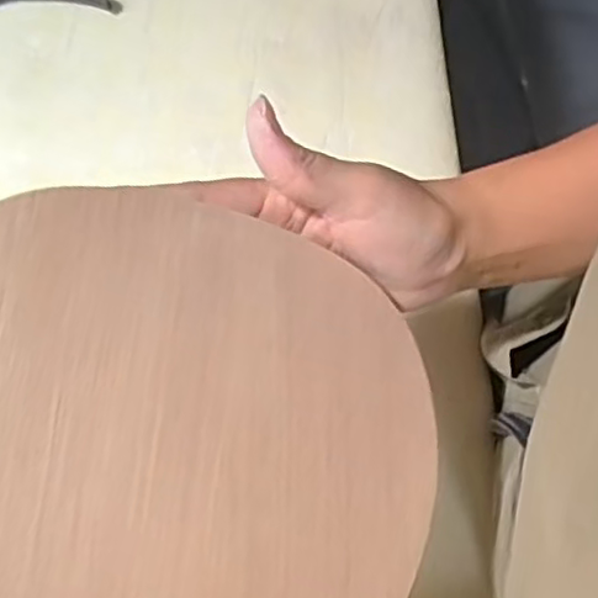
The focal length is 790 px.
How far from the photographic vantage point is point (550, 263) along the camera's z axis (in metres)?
0.33

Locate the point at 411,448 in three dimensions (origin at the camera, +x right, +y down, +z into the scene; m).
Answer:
(0.042, 0.055, 0.299)

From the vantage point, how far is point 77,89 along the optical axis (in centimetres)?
52.8

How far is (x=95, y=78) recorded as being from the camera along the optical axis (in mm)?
527

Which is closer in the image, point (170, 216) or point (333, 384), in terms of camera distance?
point (170, 216)

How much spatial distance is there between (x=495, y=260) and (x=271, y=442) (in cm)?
12.1

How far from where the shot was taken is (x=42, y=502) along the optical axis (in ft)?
0.69

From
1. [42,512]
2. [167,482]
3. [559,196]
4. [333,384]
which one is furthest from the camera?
[559,196]

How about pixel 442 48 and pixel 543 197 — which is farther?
pixel 442 48

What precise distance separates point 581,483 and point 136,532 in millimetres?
124

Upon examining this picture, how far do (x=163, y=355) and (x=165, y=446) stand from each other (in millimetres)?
27

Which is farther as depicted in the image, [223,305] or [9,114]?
[9,114]

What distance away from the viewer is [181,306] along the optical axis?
9.88 inches

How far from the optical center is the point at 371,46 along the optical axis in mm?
528

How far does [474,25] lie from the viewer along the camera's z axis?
4.400ft

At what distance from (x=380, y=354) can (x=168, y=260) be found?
9.6 centimetres

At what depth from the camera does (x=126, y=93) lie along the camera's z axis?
0.52m

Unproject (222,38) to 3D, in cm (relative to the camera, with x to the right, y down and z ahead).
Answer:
(-5.2, -17.8, 52.9)

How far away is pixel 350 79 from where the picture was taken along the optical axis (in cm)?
51.8

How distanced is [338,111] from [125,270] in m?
0.30

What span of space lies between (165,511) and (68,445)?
37mm

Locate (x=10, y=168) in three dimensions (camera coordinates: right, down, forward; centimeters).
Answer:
(-19.3, -8.7, 51.8)

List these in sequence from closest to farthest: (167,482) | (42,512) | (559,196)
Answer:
(42,512)
(167,482)
(559,196)
